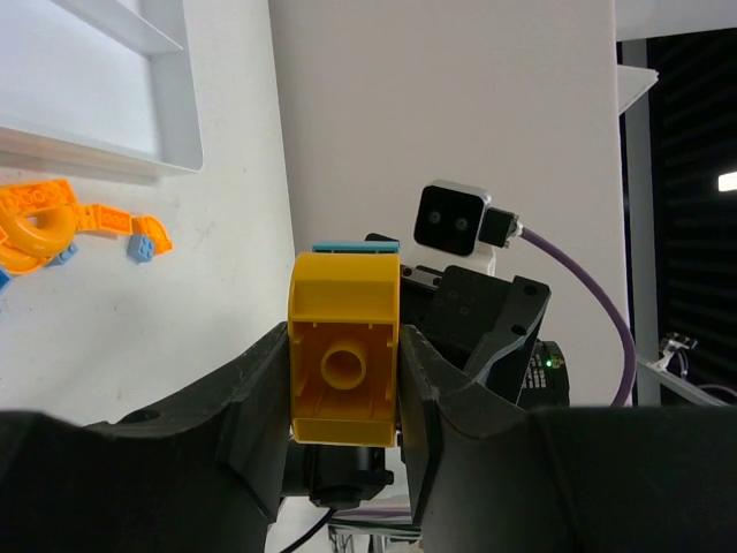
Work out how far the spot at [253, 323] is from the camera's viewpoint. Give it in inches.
About 21.7in.
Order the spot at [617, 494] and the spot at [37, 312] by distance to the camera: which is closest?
The spot at [617, 494].
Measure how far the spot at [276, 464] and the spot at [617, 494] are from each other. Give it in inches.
About 3.7in.
